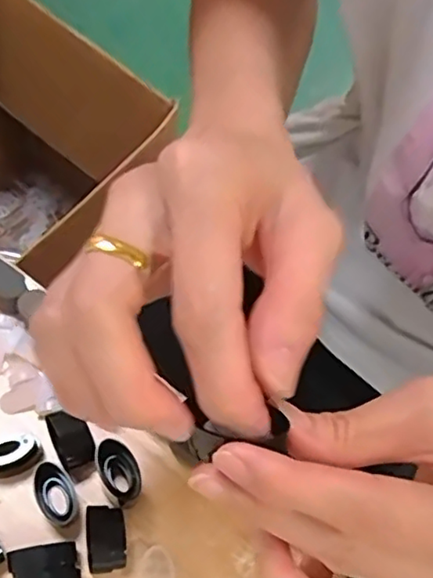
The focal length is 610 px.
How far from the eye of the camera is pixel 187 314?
0.17m

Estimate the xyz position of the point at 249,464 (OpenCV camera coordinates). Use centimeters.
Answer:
(1.0, 5.1, 17.0)

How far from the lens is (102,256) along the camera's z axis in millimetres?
173

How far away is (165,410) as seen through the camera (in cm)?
16.9

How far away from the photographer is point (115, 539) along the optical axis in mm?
285

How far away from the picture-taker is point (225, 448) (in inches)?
6.89

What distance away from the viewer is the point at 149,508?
1.002 feet

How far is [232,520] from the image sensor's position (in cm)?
30.9

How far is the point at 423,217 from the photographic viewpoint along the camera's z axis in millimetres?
287

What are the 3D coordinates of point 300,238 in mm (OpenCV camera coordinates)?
(25, -13, 202)

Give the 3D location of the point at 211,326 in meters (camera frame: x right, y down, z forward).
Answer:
(-0.002, 0.011, 0.170)

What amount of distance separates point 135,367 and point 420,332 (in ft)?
0.81

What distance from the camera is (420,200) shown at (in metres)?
0.28
